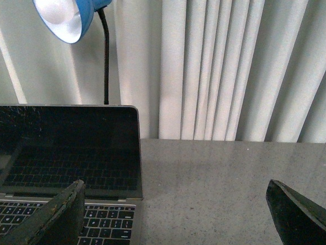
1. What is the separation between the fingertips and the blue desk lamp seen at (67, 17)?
367 millimeters.
